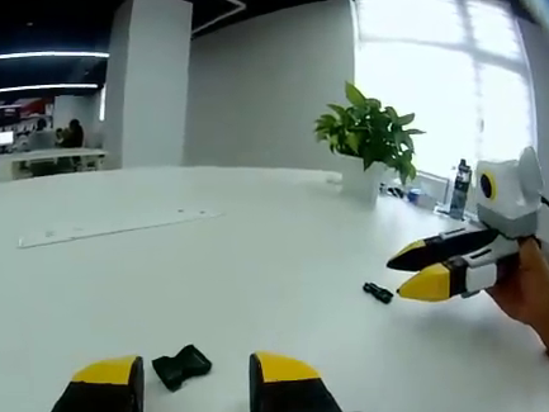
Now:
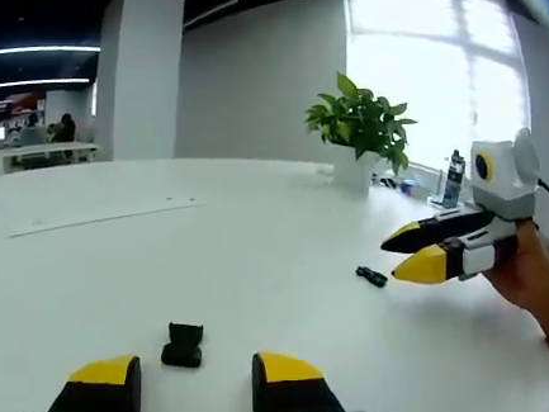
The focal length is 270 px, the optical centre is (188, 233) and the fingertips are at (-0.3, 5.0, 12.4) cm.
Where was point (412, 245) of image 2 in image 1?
[417, 263]
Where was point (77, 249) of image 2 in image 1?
[87, 261]
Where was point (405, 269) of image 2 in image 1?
[410, 287]
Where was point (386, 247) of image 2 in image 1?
[392, 265]
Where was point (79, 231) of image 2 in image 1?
[88, 242]
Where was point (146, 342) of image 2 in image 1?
[151, 353]
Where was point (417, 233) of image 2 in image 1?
[422, 252]
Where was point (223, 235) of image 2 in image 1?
[231, 249]
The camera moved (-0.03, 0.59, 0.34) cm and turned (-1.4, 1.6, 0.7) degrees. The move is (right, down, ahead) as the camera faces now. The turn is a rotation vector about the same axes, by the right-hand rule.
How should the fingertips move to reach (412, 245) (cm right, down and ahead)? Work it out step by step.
Match in image 1: (417, 263)
Lens distortion: too large to triangulate
Depth ≈ 20.1 cm
Right of the camera ≈ 22.5 cm
Down from the camera ≈ 1.2 cm
Offset = (right, down, depth) - fingertips = (22.5, 1.2, 20.1) - (-0.3, 5.0, 12.4) = (22.8, -3.8, 7.7) cm
Between the fingers? no
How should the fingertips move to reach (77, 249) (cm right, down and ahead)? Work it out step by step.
Match in image 1: (87, 261)
Lens distortion: small
With the camera's turn undone = (87, 261) rotated by (1.4, -1.6, -0.7) degrees = (79, 256)
Disparity in y = 256 - 249 = 7 px, too small to triangulate
Depth ≈ 23.7 cm
Right of the camera ≈ -10.3 cm
Down from the camera ≈ 1.5 cm
Offset = (right, down, depth) - fingertips = (-10.3, 1.5, 23.7) - (-0.3, 5.0, 12.4) = (-10.0, -3.5, 11.3) cm
Between the fingers? no
